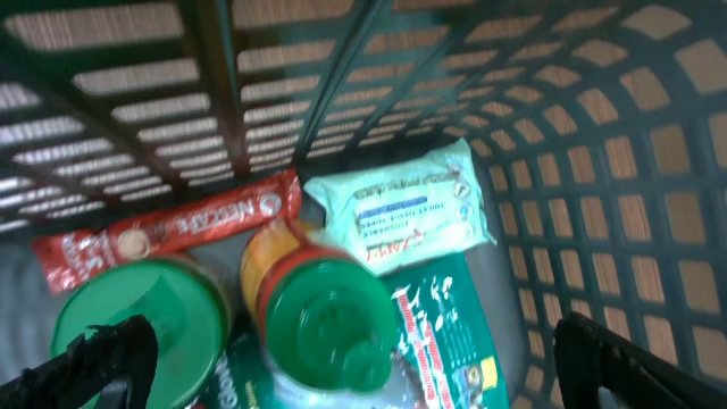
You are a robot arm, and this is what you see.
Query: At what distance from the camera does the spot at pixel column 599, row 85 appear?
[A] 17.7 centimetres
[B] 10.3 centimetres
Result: A
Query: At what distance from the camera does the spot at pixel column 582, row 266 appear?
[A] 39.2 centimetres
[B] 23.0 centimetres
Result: B
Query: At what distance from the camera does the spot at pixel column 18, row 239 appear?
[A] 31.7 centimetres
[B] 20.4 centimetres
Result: B
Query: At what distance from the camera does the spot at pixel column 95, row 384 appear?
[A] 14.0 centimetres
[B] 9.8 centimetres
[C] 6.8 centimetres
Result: C
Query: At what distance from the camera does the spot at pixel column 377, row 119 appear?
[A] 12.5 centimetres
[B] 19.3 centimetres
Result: B
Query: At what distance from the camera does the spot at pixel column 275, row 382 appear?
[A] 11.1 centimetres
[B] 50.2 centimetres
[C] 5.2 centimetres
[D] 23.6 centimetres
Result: D
